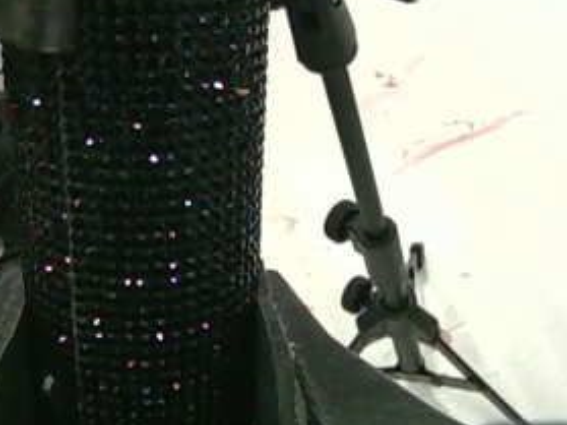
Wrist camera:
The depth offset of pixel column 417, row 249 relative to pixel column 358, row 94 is -10.5 cm.
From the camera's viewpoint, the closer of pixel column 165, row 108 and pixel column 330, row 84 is pixel column 165, row 108.
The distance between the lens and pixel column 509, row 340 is 51.0 cm.
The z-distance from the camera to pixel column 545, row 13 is 65.9 cm.
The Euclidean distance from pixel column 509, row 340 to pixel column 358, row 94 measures 23.9 cm.
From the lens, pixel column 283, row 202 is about 61.1 cm away.
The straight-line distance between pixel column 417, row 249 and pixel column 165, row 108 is 46.3 cm.
